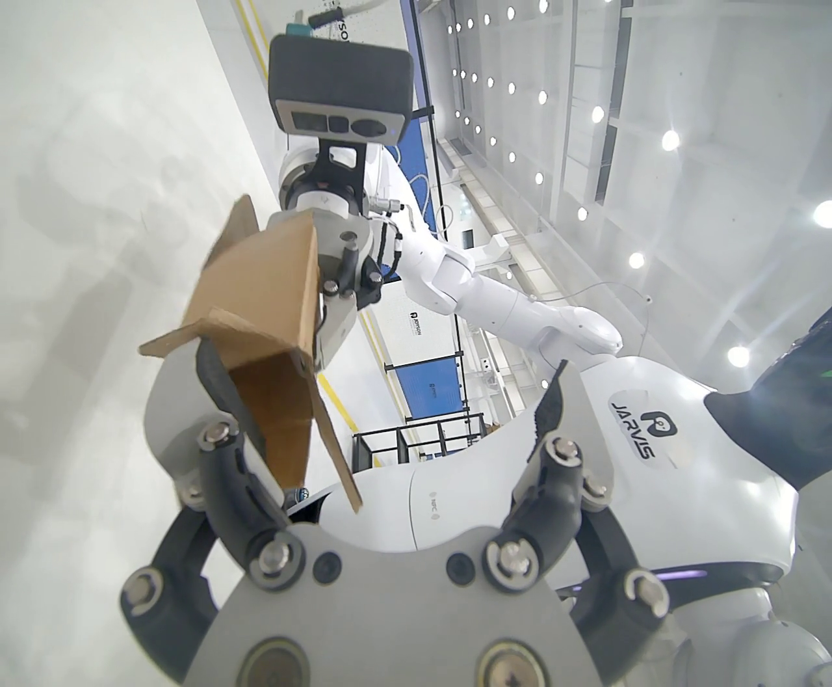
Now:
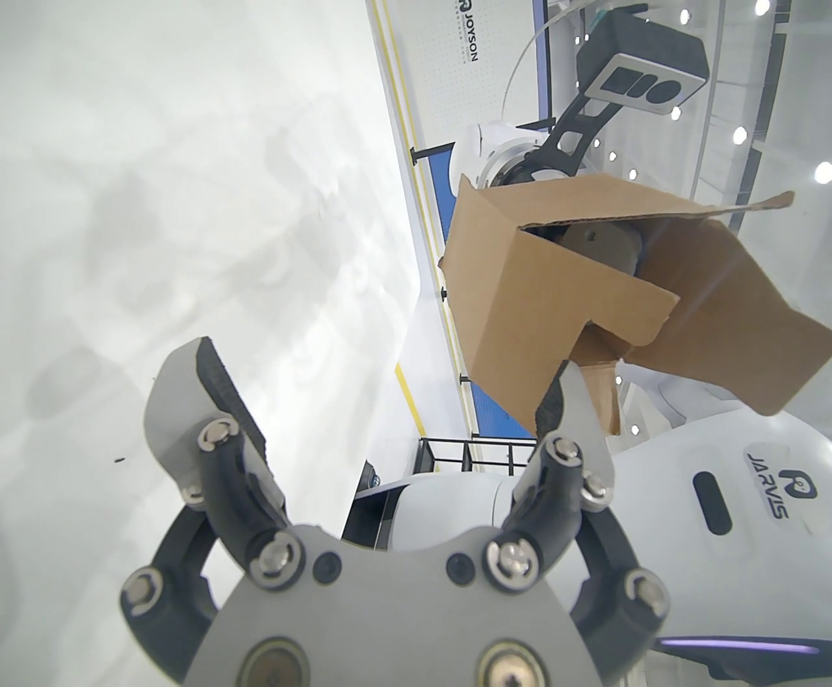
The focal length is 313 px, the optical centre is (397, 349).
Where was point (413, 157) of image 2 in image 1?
hidden
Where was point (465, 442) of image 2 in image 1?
[398, 429]
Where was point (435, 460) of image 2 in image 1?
[373, 453]
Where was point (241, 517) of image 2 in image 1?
on the gripper
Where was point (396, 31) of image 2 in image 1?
[262, 17]
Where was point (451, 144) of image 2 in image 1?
hidden
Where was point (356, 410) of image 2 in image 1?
hidden
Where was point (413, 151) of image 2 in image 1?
hidden
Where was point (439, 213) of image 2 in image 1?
hidden
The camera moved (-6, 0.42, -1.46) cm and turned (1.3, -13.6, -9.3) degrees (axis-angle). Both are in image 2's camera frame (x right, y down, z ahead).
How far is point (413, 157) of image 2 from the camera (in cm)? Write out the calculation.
Match in image 1: hidden, so can't triangulate
Depth: about 275.7 cm
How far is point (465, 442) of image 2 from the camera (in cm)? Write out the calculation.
Match in image 1: (398, 429)
Lens distortion: small
Without the rotation = (398, 429) rotated by (-1.3, 13.6, 9.3) degrees = (459, 444)
Disparity in x = 459 - 465 = -6 px, too small to triangulate
Depth: about 251.1 cm
